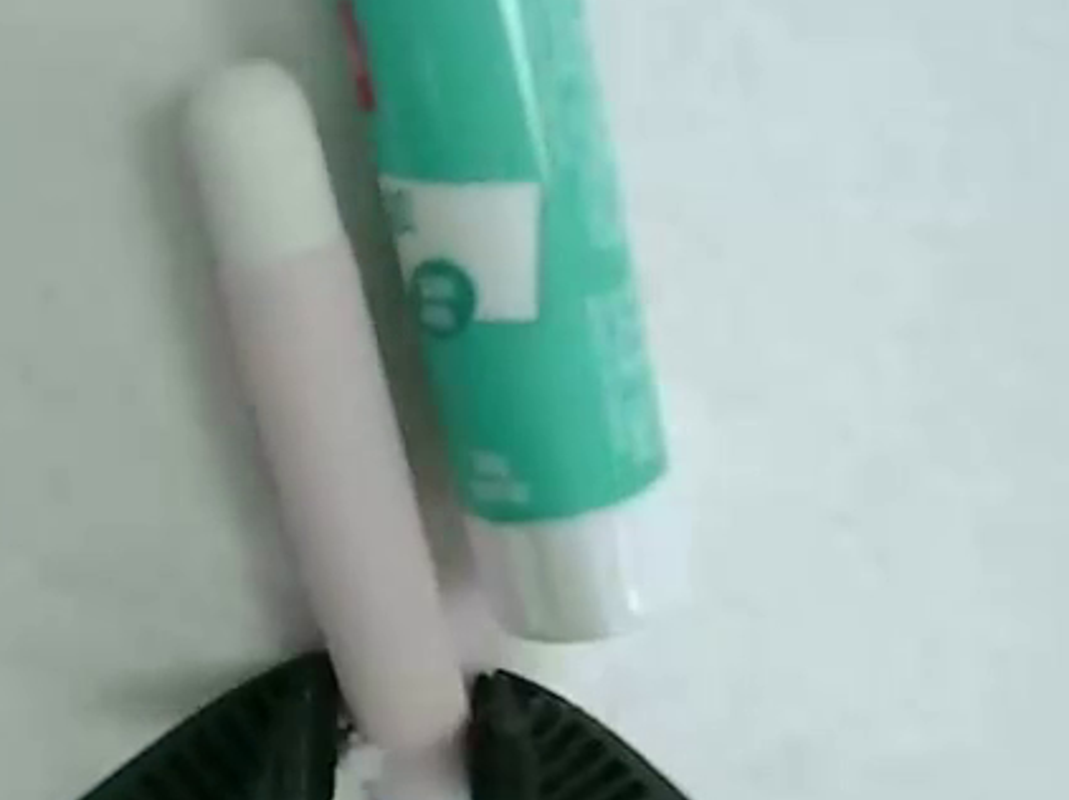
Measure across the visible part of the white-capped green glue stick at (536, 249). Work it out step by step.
Physical size ≈ 2.3 cm
Edge pixels: (406, 279), (624, 230)
Size in the image = √((624 - 406)² + (279 - 230)²) = 223 px
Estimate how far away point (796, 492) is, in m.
0.146
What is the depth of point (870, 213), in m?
0.134
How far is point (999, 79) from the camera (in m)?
0.131
